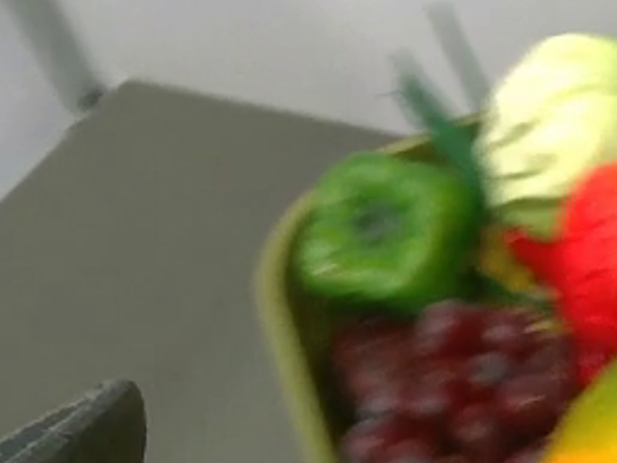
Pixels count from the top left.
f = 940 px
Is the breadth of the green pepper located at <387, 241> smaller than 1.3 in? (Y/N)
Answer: N.
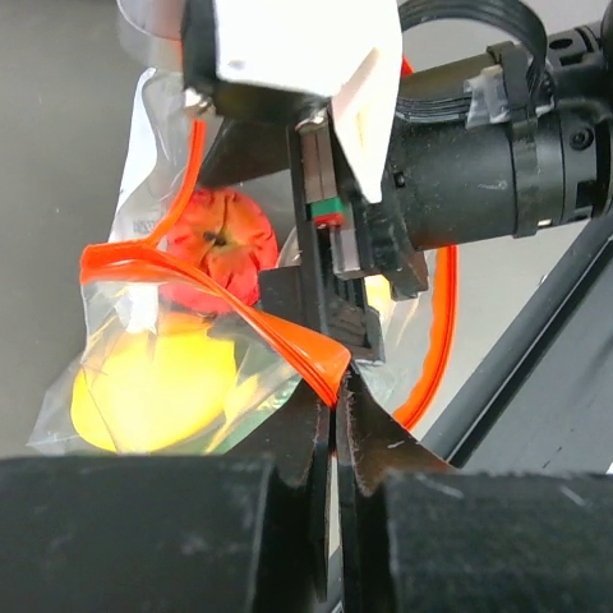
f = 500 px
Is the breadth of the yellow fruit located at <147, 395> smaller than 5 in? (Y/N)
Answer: Y.
